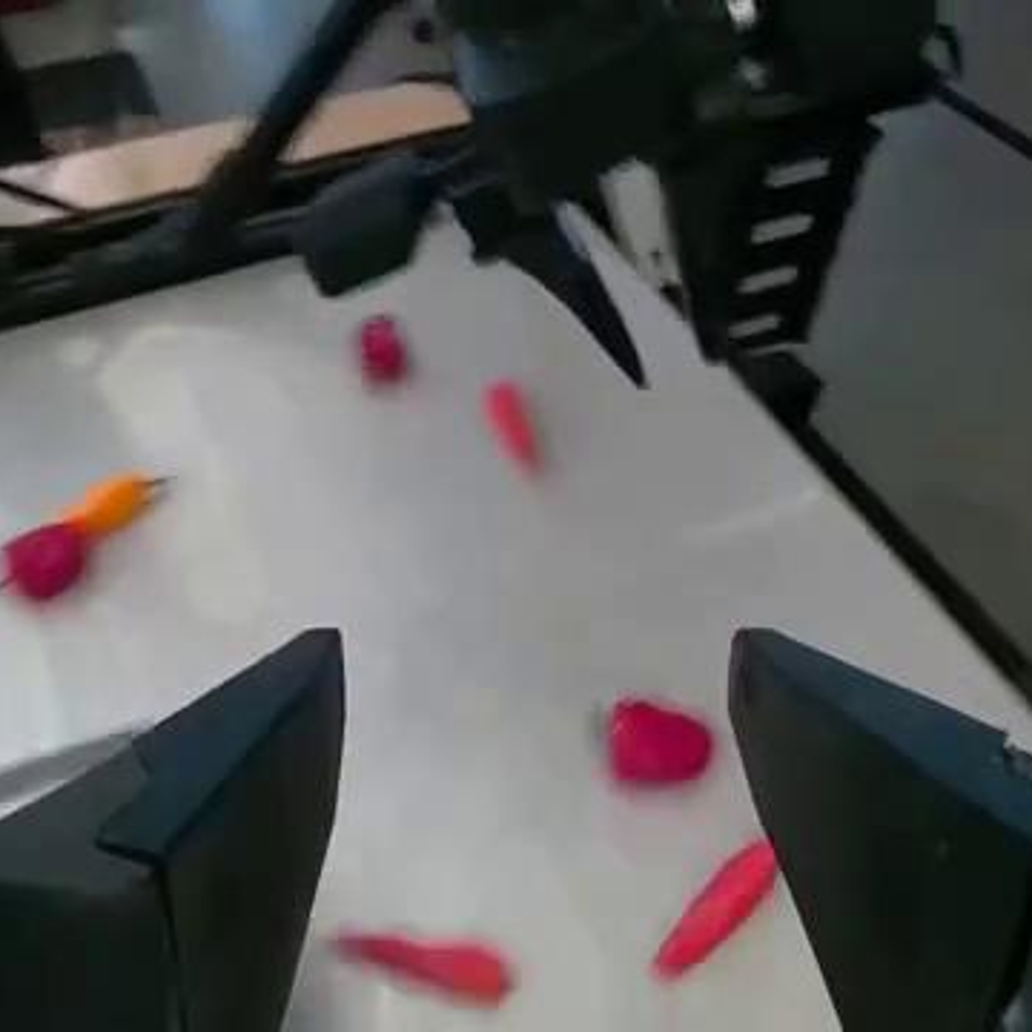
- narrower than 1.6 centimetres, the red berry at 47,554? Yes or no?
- no
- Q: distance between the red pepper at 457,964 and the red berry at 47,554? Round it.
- That's roughly 9 inches.
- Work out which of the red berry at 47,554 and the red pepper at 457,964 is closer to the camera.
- It looks like the red pepper is nearer.
